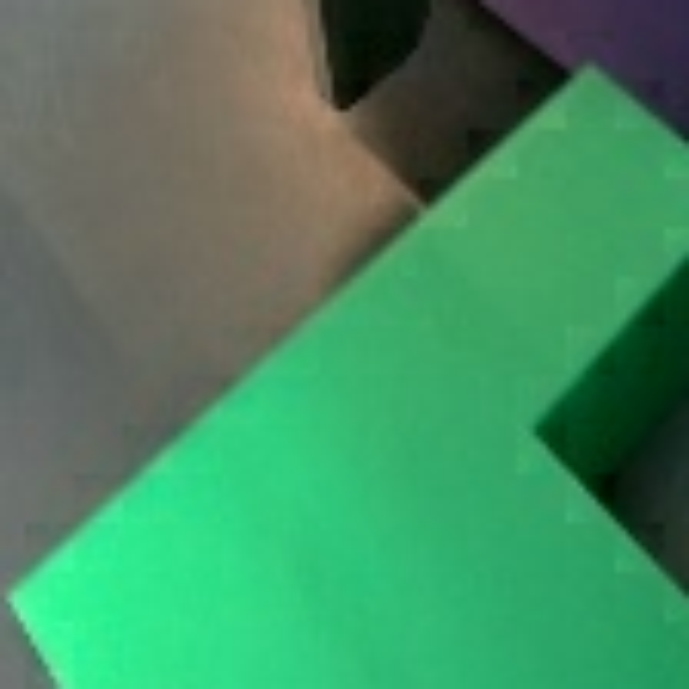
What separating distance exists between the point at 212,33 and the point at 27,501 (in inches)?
3.45

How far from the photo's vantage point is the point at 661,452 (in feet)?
0.48

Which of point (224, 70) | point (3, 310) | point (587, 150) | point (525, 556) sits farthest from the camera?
point (224, 70)

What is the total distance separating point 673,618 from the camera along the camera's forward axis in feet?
0.33

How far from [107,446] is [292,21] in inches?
3.31

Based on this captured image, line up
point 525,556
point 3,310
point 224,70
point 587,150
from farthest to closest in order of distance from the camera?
point 224,70, point 3,310, point 587,150, point 525,556

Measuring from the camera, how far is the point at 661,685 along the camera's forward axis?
0.323ft

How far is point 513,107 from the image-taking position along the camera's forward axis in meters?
0.19

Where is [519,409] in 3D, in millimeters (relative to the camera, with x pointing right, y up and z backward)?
(22, -6, -118)

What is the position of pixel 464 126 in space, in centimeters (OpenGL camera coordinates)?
(2.4, 3.2, -18.8)

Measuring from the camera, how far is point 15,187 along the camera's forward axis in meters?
0.19

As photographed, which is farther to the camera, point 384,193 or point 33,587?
point 384,193

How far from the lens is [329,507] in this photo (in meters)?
0.12

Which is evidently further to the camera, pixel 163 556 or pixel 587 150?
pixel 587 150

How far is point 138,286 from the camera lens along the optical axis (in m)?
0.18

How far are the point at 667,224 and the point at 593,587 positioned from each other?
0.04 meters

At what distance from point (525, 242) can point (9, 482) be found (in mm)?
86

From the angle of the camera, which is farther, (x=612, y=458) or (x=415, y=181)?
(x=415, y=181)

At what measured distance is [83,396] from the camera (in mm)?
165

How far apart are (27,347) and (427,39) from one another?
0.09 m

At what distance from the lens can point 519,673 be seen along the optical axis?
0.333ft

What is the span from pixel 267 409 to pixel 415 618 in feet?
0.10

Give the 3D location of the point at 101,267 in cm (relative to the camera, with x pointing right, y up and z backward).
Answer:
(-4.2, 1.0, -17.9)
